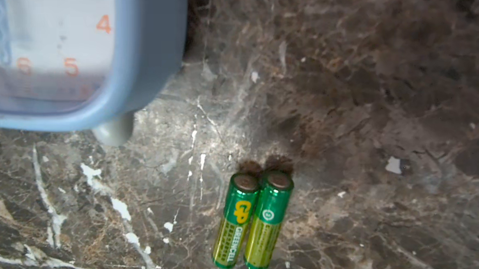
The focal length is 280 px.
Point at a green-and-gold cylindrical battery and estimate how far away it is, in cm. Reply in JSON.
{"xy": [244, 188], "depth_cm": 11.6}
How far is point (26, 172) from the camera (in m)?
0.16
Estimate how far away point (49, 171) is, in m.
0.15
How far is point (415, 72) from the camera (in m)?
0.10
